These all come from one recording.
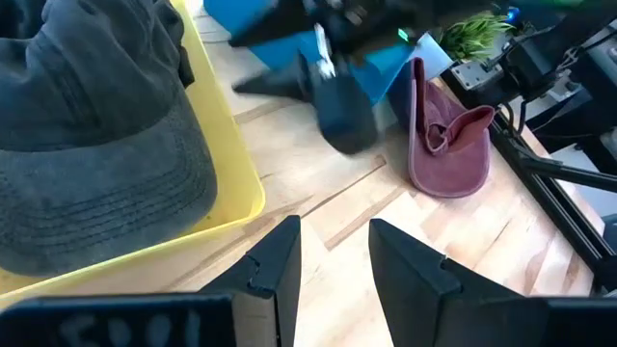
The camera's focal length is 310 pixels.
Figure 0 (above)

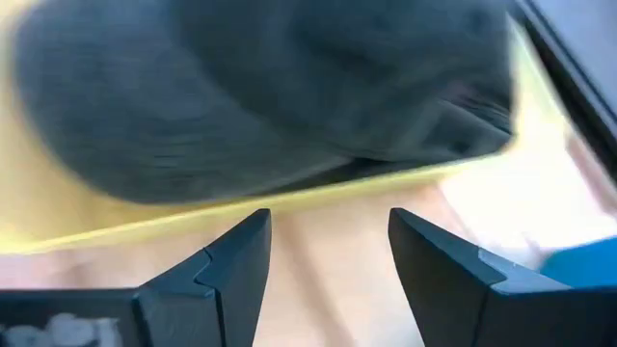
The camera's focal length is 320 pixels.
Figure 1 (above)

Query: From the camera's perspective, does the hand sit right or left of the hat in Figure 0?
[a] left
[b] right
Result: [a]
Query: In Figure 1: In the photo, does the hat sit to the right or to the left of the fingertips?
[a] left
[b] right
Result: [a]
